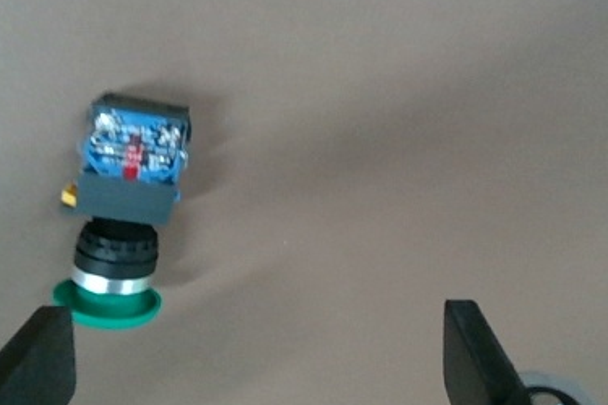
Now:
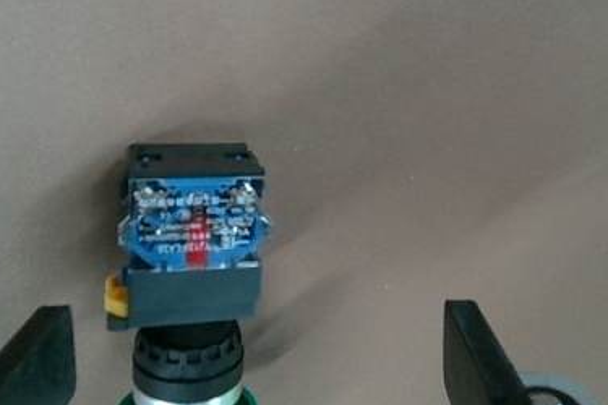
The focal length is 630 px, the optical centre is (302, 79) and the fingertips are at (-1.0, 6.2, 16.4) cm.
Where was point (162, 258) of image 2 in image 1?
[105, 167]
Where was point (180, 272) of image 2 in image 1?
[117, 181]
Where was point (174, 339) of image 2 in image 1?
[106, 232]
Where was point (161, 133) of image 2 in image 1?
[127, 86]
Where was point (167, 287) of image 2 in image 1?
[106, 190]
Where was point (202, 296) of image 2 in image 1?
[130, 202]
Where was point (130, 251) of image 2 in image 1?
[84, 158]
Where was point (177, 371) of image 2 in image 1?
[103, 253]
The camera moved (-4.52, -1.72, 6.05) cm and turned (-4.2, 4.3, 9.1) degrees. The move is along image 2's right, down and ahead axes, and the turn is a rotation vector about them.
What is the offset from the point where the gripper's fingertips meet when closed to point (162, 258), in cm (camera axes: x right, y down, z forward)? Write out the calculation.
Match in image 1: (105, 167)
Lens distortion: small
Corrected for the turn = (105, 167) rotated by (4.2, -4.3, -9.1) degrees = (67, 156)
Shift in y = 156 - 258 = -102 px
Pixels from centre = 156 - 79 = 77 px
Depth = (focal length * move down - pixels from centre * move ahead) / shift = (630 * (-1.72) - 77 * 6.05) / (-102) = (-1083.6 - 465.85) / (-102) = -1549.45 / (-102) = 15.2 cm
Right of the camera = (x - centre x) * depth / focal length = (162 - 302) * 15.2 / 630 = -3.4 cm
Down from the camera = (y - centre y) * depth / focal length = (258 - 79) * 15.2 / 630 = 4.3 cm
From the fingertips = (right, down, depth) - fingertips = (-3.4, 4.3, 15.2) - (-1.0, 6.2, 16.4) = (-2.4, -1.9, -1.2) cm
Between the fingers? no
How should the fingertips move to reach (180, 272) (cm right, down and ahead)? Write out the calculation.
Match in image 1: (117, 181)
Lens distortion: small
Corrected for the turn = (117, 181) rotated by (4.2, -4.3, -9.1) degrees = (82, 168)
Shift in y = 168 - 272 = -104 px
Pixels from centre = 168 - 79 = 89 px
Depth = (focal length * move down - pixels from centre * move ahead) / shift = (630 * (-1.72) - 89 * 6.05) / (-104) = (-1083.6 - 538.45) / (-104) = -1622.05 / (-104) = 15.6 cm
Right of the camera = (x - centre x) * depth / focal length = (180 - 302) * 15.6 / 630 = -3.0 cm
Down from the camera = (y - centre y) * depth / focal length = (272 - 79) * 15.6 / 630 = 4.8 cm
From the fingertips = (right, down, depth) - fingertips = (-3.0, 4.8, 15.6) - (-1.0, 6.2, 16.4) = (-2.0, -1.4, -0.8) cm
Between the fingers? maybe
